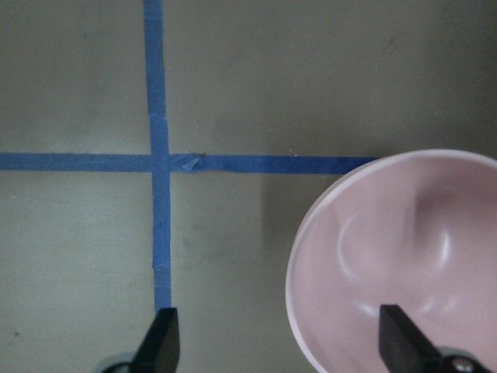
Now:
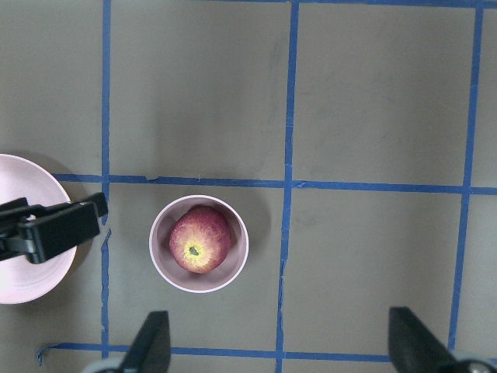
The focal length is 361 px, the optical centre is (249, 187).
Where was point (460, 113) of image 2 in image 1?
out of view
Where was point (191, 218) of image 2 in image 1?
out of view
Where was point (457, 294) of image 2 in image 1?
out of view
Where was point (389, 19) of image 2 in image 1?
out of view
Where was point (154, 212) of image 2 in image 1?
out of view
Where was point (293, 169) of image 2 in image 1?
[173, 128]
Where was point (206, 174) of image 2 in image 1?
out of view
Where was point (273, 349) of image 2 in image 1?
out of view
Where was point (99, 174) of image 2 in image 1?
out of view
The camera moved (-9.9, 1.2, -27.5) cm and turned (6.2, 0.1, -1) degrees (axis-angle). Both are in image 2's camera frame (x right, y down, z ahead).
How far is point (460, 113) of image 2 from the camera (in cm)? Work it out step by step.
Match in image 1: out of view, so can't triangulate
Depth ≈ 46.4 cm
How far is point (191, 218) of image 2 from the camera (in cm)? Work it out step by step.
Match in image 1: out of view, so can't triangulate
Depth ≈ 42.7 cm
